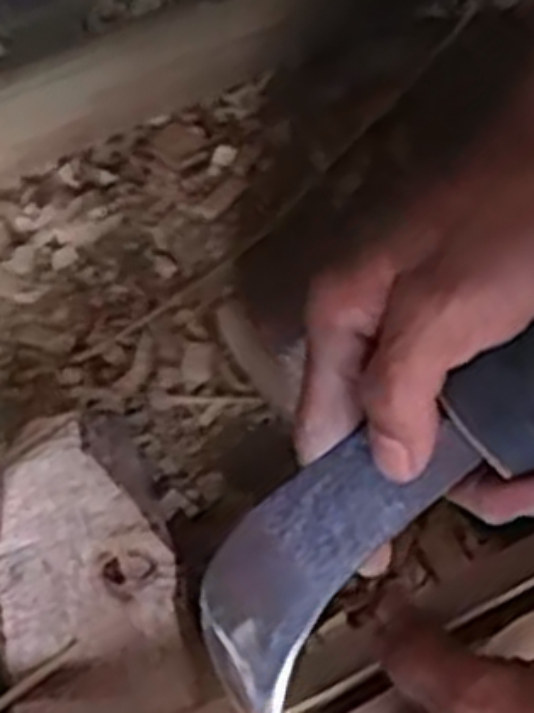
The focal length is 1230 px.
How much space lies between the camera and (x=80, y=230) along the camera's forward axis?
622mm

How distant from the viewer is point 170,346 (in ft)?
1.949

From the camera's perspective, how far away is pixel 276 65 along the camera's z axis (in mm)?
632

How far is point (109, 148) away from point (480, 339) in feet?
1.045

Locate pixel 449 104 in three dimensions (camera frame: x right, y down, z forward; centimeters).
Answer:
(9.5, -13.1, 62.8)

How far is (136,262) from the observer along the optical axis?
0.616 meters

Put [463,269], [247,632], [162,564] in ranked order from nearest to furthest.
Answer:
[463,269], [247,632], [162,564]

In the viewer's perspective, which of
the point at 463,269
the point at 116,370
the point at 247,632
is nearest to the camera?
the point at 463,269

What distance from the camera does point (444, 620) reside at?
1.504 ft

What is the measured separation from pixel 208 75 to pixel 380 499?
284mm

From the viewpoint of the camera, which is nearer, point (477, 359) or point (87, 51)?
point (477, 359)

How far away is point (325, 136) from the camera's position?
24.55 inches

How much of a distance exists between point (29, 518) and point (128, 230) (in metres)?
0.175

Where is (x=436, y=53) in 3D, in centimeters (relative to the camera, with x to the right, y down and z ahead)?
(9.0, -16.1, 63.8)

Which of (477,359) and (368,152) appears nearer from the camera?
(477,359)

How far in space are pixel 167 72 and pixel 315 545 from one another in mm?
283

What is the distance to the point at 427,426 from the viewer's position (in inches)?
15.30

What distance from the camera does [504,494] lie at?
395 mm

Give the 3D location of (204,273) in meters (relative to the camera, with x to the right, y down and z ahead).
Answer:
(-0.031, -0.042, 0.608)

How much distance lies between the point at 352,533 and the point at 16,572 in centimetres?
15.6

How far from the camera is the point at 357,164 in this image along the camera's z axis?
2.040 ft

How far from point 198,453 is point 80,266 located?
116mm

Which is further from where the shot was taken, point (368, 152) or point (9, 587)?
point (368, 152)
